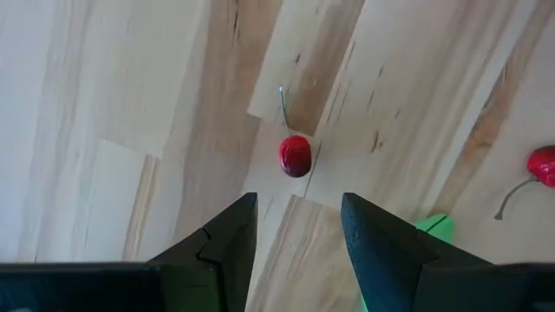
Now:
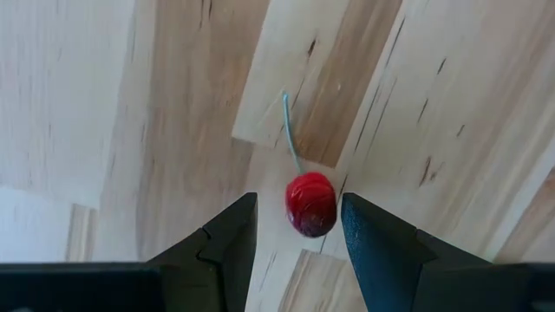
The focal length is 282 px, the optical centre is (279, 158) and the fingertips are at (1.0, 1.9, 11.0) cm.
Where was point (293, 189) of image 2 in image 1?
[284, 146]
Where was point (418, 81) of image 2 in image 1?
[366, 80]
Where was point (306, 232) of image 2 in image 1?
[291, 173]
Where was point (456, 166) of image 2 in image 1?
[396, 139]
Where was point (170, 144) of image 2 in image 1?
[209, 117]
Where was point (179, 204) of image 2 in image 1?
[211, 157]
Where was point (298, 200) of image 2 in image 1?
[288, 154]
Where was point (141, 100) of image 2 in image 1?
[194, 89]
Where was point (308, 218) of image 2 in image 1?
[292, 163]
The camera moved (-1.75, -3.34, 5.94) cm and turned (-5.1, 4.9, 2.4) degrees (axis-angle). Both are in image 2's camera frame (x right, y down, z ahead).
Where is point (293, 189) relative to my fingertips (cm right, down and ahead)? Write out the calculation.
In image 1: (284, 146)
Lens distortion: small
With the camera's turn undone = (284, 146) rotated by (5.1, -4.9, -2.4) degrees = (259, 121)
Parallax in y = 121 - 189 = -68 px
Pixels from centre = 121 - 158 = -37 px
Depth = (focal length × move down - pixels from centre × move ahead) / parallax = (282 × (-3.34) - (-37) × 5.94) / (-68) = (-941.88 - (-219.78)) / (-68) = -722.1 / (-68) = 10.6 cm
Right of the camera = (x - centre x) × depth / focal length = (293 - 279) × 10.6 / 282 = 0.5 cm
Down from the camera = (y - centre y) × depth / focal length = (189 - 158) × 10.6 / 282 = 1.2 cm
Offset = (right, down, depth) - fingertips = (0.5, 1.2, 10.6) - (1.0, 1.9, 11.0) = (-0.5, -0.7, -0.4) cm
Between the fingers? yes
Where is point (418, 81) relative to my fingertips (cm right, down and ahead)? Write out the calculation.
In image 1: (366, 80)
Lens distortion: small
With the camera's turn undone = (366, 80) rotated by (5.1, -4.9, -2.4) degrees = (338, 51)
Parallax in x = 338 - 418 = -80 px
Pixels from centre = 338 - 279 = 59 px
Depth = (focal length × move right - pixels from centre × move ahead) / parallax = (282 × (-1.75) - 59 × 5.94) / (-80) = (-493.5 - 350.46) / (-80) = -843.96 / (-80) = 10.5 cm
Right of the camera = (x - centre x) × depth / focal length = (418 - 279) × 10.5 / 282 = 5.2 cm
Down from the camera = (y - centre y) × depth / focal length = (81 - 158) × 10.5 / 282 = -2.9 cm
Offset = (right, down, depth) - fingertips = (5.2, -2.9, 10.5) - (1.0, 1.9, 11.0) = (4.2, -4.8, -0.5) cm
Between the fingers? no
